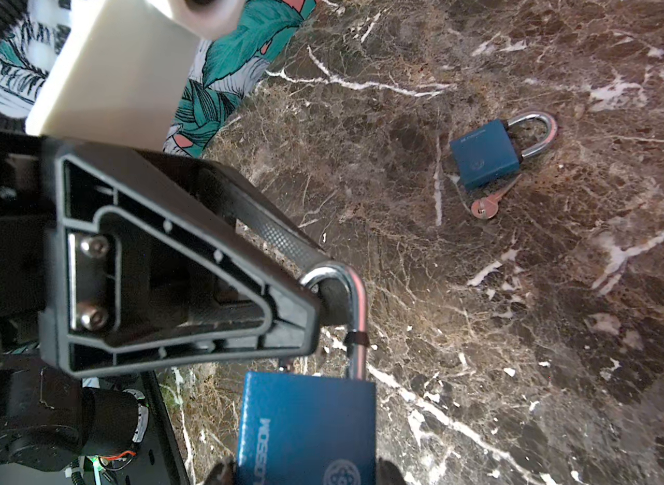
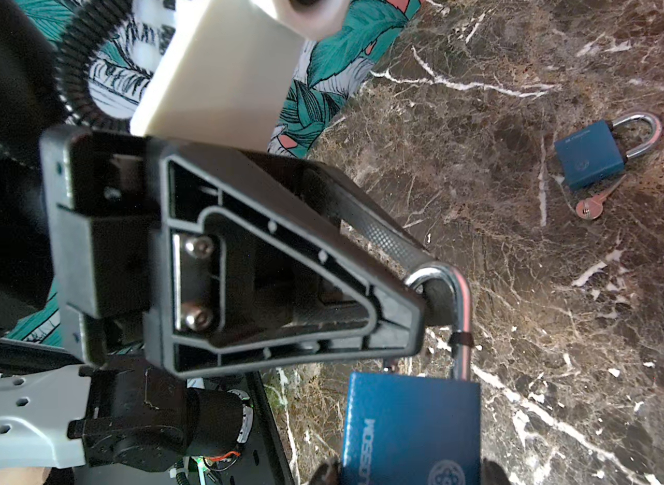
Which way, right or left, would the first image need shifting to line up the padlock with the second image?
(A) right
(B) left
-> (A) right
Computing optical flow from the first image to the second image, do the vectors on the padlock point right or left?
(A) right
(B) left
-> (A) right
